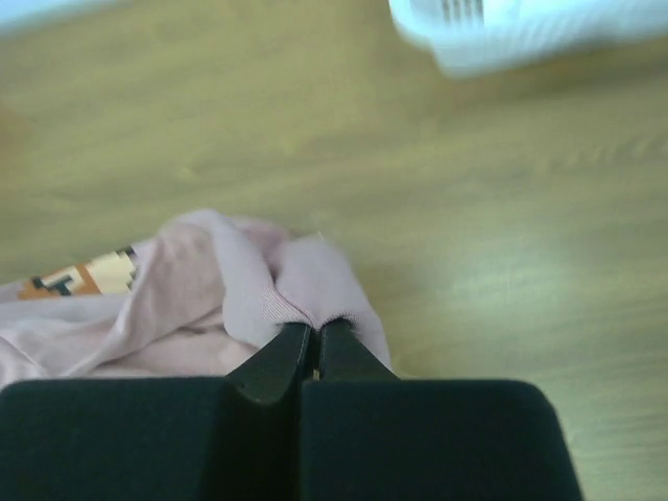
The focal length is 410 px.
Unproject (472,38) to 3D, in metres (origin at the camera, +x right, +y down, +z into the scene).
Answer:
(0.087, -0.138, 0.261)

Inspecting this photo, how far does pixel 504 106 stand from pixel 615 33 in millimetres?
92

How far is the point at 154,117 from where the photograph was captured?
16.98 inches

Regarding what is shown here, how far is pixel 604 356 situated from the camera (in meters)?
0.30

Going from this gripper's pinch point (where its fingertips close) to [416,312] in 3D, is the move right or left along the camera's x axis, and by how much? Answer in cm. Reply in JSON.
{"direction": "right", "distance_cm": 7.2}

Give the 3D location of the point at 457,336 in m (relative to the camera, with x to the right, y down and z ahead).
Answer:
(0.097, 0.068, 0.329)

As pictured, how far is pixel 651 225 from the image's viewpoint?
1.022 ft

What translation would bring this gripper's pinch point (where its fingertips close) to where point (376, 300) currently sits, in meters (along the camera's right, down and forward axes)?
(0.039, 0.021, 0.200)

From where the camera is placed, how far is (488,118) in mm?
353

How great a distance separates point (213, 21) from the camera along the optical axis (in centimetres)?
43.6

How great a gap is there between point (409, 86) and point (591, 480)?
0.35m

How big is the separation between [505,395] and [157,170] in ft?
1.46

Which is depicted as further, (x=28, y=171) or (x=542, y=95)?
(x=28, y=171)

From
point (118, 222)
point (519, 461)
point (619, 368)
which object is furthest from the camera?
point (118, 222)

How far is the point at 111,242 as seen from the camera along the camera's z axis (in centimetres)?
41.7

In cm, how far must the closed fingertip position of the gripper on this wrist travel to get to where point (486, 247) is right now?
22.8

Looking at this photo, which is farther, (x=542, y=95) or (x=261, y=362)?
(x=542, y=95)

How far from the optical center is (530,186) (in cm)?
33.6

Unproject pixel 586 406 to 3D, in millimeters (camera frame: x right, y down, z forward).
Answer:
(185, 114, 302)

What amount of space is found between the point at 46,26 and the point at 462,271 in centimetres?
55.9

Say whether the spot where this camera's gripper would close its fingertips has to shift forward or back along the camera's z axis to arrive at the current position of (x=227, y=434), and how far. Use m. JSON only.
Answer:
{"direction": "back", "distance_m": 0.110}

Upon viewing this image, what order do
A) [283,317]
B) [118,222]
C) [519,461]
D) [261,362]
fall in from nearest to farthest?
[519,461]
[261,362]
[283,317]
[118,222]

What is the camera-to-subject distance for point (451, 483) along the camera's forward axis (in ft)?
0.09

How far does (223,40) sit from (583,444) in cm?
49.1

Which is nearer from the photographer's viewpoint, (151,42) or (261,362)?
(261,362)

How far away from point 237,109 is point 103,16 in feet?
0.74

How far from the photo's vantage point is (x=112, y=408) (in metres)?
0.03
